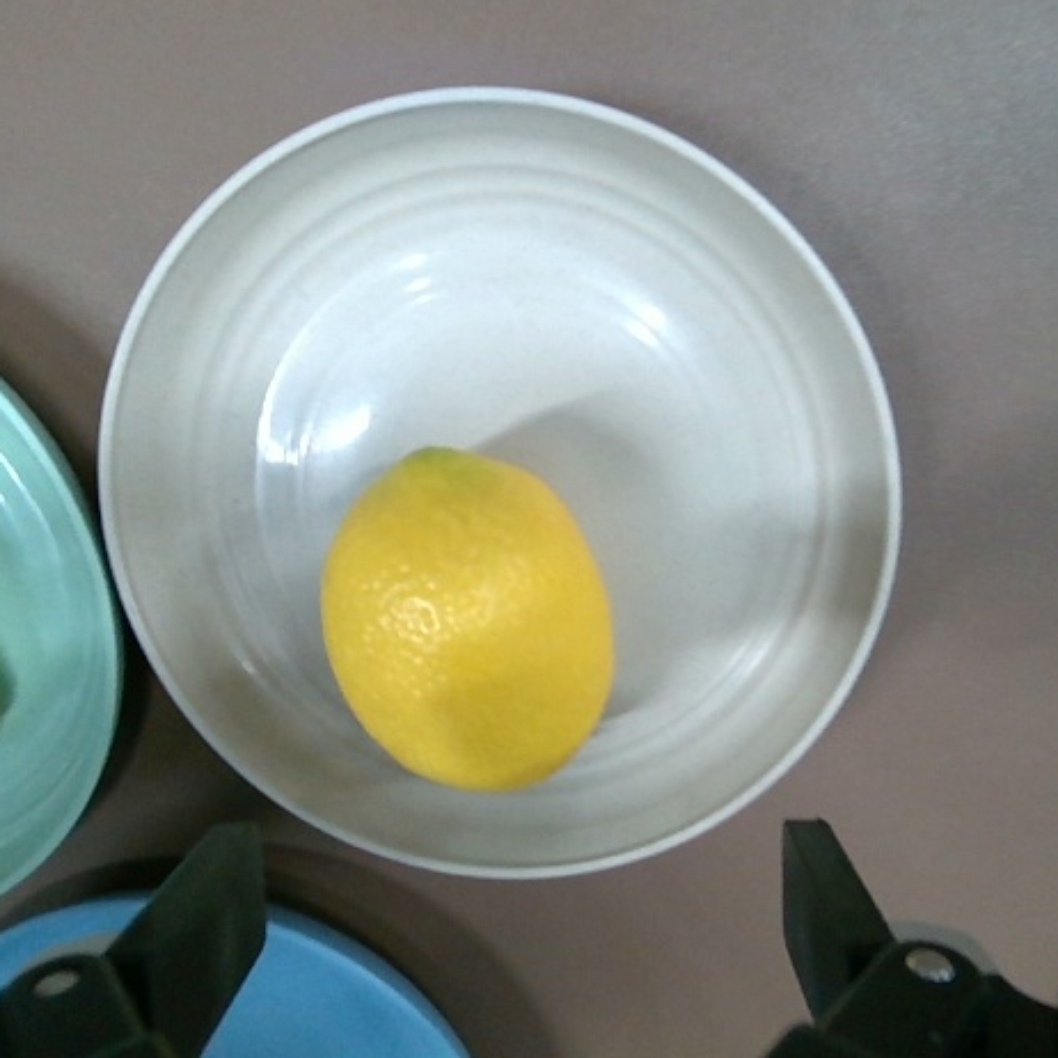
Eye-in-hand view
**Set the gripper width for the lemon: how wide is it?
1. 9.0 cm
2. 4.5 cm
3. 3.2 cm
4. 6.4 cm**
4.

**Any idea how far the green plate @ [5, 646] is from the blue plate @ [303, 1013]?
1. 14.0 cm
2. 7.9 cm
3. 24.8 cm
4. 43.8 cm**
1.

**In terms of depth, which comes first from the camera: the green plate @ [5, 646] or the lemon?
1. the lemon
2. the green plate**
1.

